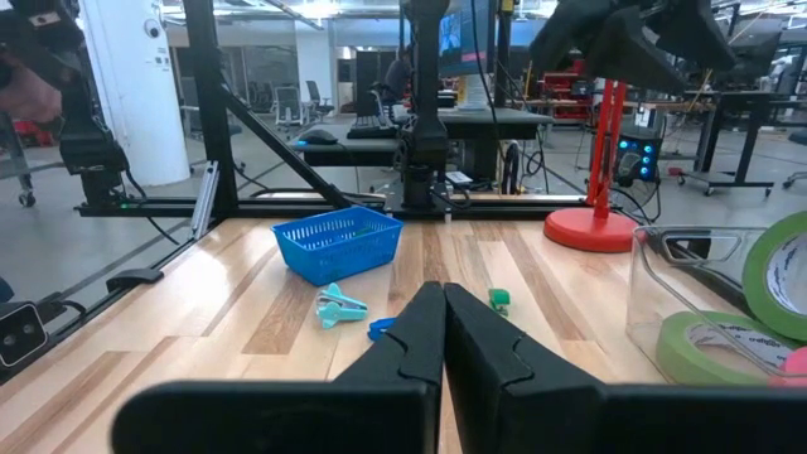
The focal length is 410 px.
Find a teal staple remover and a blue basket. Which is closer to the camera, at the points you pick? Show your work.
Teal staple remover: pixel (341, 308), depth ≈ 43.2 cm
Blue basket: pixel (337, 244), depth ≈ 50.0 cm
Compare the depths: 43.2 < 50.0
Closer: teal staple remover
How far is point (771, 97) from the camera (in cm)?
346.6
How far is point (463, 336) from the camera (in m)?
0.08
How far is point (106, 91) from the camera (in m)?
3.29
